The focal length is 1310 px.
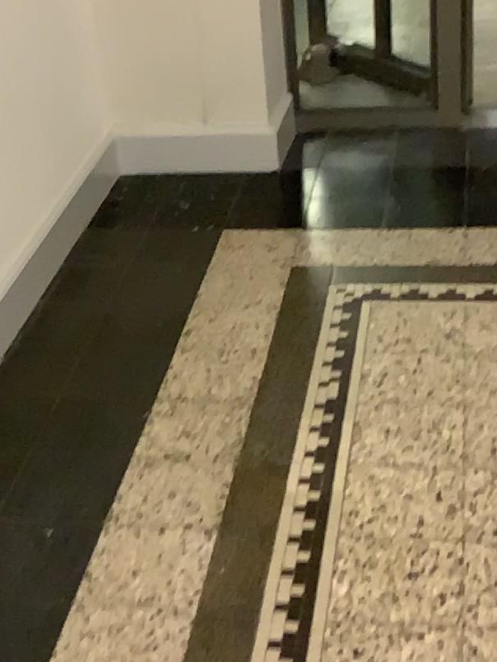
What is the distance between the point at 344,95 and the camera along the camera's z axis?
12.6 feet

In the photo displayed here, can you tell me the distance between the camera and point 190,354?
9.09 ft

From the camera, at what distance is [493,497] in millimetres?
2286

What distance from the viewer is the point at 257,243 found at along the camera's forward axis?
10.6ft

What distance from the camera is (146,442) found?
2.49 m

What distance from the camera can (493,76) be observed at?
13.9 feet

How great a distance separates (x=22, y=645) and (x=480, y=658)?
679 mm

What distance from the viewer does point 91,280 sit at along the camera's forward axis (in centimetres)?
311

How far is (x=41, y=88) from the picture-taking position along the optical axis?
125 inches

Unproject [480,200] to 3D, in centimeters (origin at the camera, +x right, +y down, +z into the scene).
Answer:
(61, -34, 344)

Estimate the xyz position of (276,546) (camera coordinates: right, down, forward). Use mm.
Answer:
(45, 354, 2205)

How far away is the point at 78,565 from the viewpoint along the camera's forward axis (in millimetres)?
2183

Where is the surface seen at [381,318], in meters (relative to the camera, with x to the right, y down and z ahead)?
(0.29, -0.03, 2.87)
